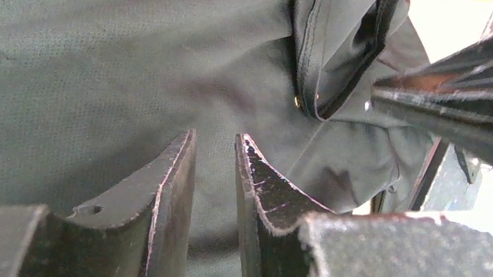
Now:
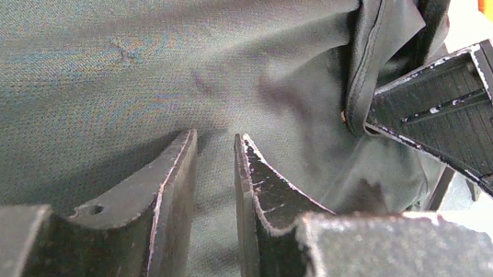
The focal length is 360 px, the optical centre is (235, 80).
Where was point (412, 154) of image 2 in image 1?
[381, 138]
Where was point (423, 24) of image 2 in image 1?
[372, 3]
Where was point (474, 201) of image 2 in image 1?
[469, 184]
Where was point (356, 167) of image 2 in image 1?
[317, 156]
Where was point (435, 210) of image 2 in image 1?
[424, 195]
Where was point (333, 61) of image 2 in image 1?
[276, 50]
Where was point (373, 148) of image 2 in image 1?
[336, 135]
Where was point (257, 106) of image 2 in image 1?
[186, 100]
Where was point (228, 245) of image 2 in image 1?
hidden
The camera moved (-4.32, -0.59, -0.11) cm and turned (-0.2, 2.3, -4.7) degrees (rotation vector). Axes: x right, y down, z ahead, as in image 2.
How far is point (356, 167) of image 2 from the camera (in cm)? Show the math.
Same point in image 1: (317, 156)
Lens distortion: small
Corrected for the turn = (317, 156) rotated by (0.2, -2.3, 4.7) degrees = (296, 160)
Parallax in x = 296 - 356 = -60 px
Pixels from centre = 296 - 235 = 61 px
Depth = (focal length * move right - pixels from centre * move ahead) / parallax = (360 * (-4.32) - 61 * (-0.11)) / (-60) = (-1555.2 - (-6.71)) / (-60) = -1548.49 / (-60) = 25.8 cm
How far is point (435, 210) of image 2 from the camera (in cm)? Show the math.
Same point in image 1: (424, 195)
Lens distortion: small
Corrected for the turn = (424, 195) rotated by (0.2, -2.3, 4.7) degrees = (396, 206)
Parallax in x = 396 - 435 = -39 px
Pixels from centre = 396 - 235 = 161 px
Depth = (focal length * move right - pixels from centre * move ahead) / parallax = (360 * (-4.32) - 161 * (-0.11)) / (-39) = (-1555.2 - (-17.71)) / (-39) = -1537.49 / (-39) = 39.4 cm
